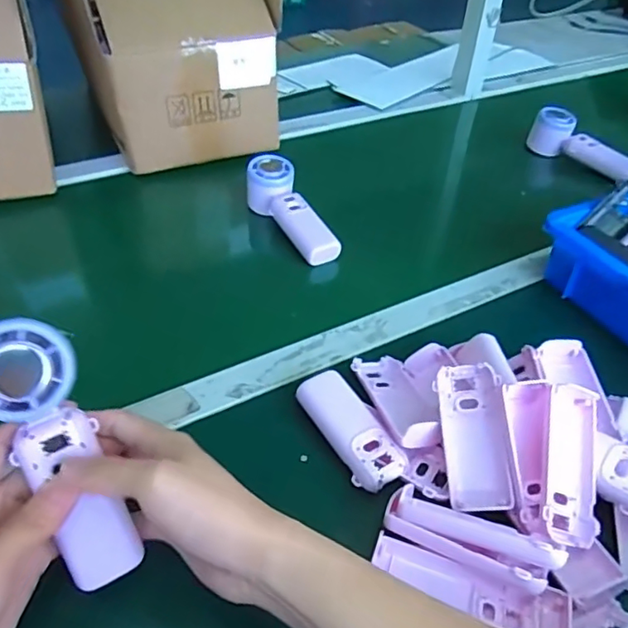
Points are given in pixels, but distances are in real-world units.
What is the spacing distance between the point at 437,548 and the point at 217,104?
59.7cm

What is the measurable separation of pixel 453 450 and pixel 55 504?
0.27 m

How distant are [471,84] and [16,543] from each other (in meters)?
0.99

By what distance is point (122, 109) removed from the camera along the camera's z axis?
69.7 cm

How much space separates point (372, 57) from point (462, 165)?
0.29 metres

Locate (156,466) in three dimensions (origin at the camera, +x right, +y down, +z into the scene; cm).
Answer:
(-8.2, 7.9, 29.7)

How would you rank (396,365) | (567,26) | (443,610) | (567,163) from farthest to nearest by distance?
(567,26) → (567,163) → (396,365) → (443,610)

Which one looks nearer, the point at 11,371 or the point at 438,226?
the point at 11,371

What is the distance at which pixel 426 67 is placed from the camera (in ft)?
3.62

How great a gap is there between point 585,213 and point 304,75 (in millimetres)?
642

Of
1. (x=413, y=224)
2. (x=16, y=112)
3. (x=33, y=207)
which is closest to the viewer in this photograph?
(x=16, y=112)

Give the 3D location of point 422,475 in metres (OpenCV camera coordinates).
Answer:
(0.084, 0.125, 0.442)

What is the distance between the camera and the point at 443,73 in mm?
1082

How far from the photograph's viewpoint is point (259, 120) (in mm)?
780

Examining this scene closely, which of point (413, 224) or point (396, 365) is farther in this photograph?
point (413, 224)

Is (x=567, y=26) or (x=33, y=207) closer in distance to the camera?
(x=33, y=207)

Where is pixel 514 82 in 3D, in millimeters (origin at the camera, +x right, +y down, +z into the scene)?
(390, -451, 1111)

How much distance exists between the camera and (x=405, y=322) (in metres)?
0.57

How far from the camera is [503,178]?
120.0cm

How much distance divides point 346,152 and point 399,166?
15.3 cm

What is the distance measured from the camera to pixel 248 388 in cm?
49.8

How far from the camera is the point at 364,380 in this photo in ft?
1.61

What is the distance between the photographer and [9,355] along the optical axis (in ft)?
1.27
